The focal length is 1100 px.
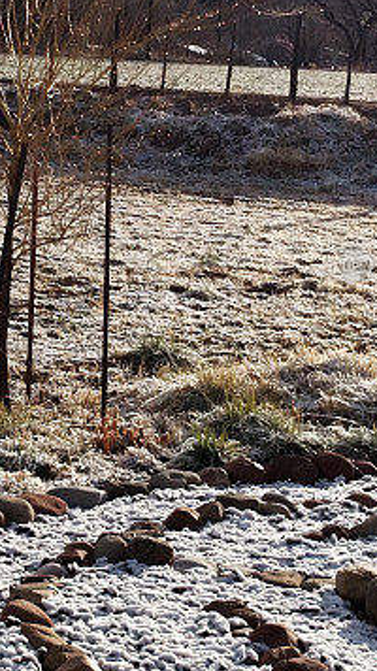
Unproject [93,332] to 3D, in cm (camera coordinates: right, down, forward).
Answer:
(-74, -3, 857)

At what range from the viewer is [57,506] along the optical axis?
4.96m

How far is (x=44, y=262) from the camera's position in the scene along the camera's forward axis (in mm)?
11291

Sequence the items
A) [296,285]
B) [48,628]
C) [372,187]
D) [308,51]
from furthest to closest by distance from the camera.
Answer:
[308,51]
[372,187]
[296,285]
[48,628]

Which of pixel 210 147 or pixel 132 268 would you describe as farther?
pixel 210 147

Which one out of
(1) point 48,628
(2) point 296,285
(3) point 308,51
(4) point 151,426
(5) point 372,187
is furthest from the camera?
(3) point 308,51

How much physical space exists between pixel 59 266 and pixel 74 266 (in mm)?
153

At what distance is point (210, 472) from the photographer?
5550 mm

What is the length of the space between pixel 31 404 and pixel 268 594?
9.89 ft

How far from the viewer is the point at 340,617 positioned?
12.8 ft

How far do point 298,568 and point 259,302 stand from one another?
5766 mm

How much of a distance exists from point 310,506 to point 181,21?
94.2 inches

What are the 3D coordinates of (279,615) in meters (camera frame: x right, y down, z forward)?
(0.31, 0.96, 3.86)

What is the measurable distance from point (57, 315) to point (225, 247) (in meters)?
4.27

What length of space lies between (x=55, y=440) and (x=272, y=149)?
16.7 meters

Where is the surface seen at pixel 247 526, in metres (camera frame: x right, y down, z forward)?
(0.26, 0.82, 4.82)

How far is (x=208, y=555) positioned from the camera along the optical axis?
176 inches

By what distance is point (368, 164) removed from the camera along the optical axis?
21793 mm

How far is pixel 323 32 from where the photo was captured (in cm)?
7192

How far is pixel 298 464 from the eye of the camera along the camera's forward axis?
559 centimetres

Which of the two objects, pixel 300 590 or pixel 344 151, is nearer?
pixel 300 590

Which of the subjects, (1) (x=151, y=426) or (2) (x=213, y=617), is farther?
(1) (x=151, y=426)

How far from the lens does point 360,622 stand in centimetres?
387
